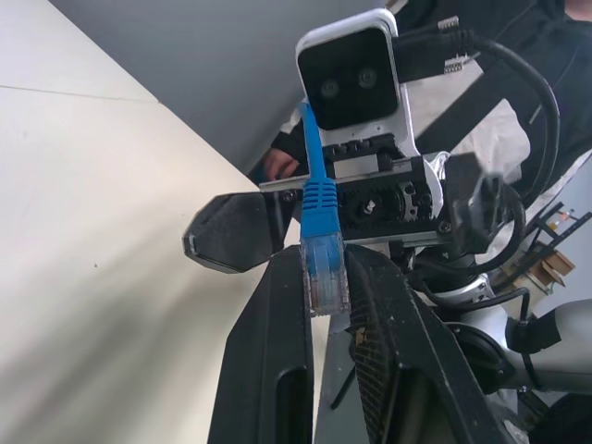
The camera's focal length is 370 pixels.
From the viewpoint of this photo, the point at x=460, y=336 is 29.6 centimetres away.
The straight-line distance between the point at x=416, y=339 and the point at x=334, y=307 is 3.0 centimetres.
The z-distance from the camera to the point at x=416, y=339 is 6.4 centimetres.
